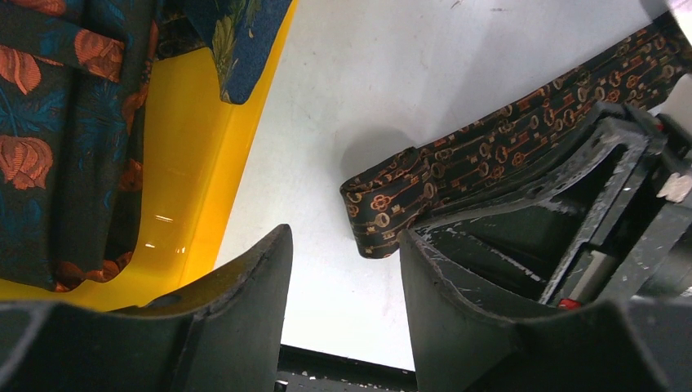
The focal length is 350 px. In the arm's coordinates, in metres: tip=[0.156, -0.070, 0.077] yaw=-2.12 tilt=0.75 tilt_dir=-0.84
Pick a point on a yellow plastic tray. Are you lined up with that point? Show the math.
Yellow plastic tray: at (200, 128)
Spot straight below the gripper: (312, 205)
Error right in the image ≈ -0.062 m
Error up in the image ≈ 0.048 m
Image right, in the arm's axes = (cos(yaw), sin(yaw)) = (cos(-2.12), sin(-2.12)) = (-0.522, -0.853)
Image up, in the arm's axes = (-sin(yaw), cos(yaw)) = (0.853, -0.522)
Move = error right * image right + error up * image up = -0.062 * (-0.522, -0.853) + 0.048 * (0.853, -0.522) = (0.073, 0.028) m
Goal = tip + move = (0.156, -0.070) + (0.073, 0.028) = (0.229, -0.042) m
Length of the move = sqrt(0.073^2 + 0.028^2) = 0.078 m
Lined up (within 0.02 m)? 0.078 >= 0.02, so no
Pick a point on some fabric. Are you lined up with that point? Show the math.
Fabric: at (438, 175)
Spot straight below the gripper: (312, 205)
Error right in the image ≈ 0.081 m
Error up in the image ≈ 0.018 m
Image right, in the arm's axes = (cos(yaw), sin(yaw)) = (cos(-2.12), sin(-2.12)) = (-0.522, -0.853)
Image up, in the arm's axes = (-sin(yaw), cos(yaw)) = (0.853, -0.522)
Move = error right * image right + error up * image up = 0.081 * (-0.522, -0.853) + 0.018 * (0.853, -0.522) = (-0.027, -0.078) m
Goal = tip + move = (0.156, -0.070) + (-0.027, -0.078) = (0.129, -0.148) m
Length of the move = sqrt((-0.027)^2 + (-0.078)^2) = 0.083 m
Lined up (within 0.02 m)? 0.083 >= 0.02, so no
